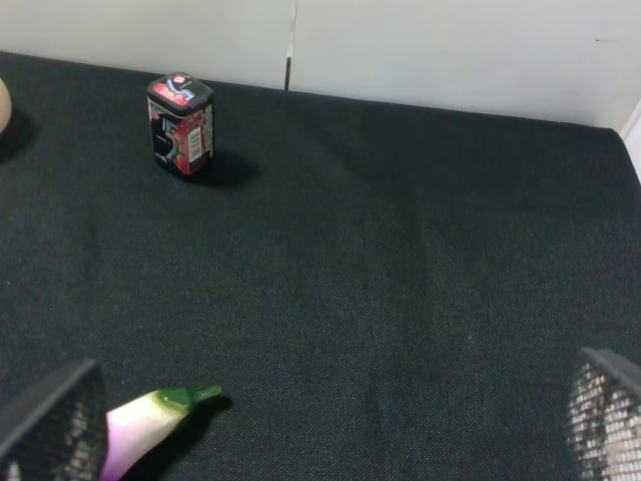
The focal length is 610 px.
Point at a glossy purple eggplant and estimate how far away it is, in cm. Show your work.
Pixel: (151, 422)
Endpoints: (133, 400), (164, 438)
Span in the image = sqrt((164 - 133)**2 + (438 - 400)**2) = 49 px
Real span ~ 2.9 cm
Distance from the camera = focal length * real span / span in the image = 610 * 2.9 / 49 = 36.1 cm
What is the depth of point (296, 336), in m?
0.448
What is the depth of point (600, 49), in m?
0.640
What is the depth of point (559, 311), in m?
0.500
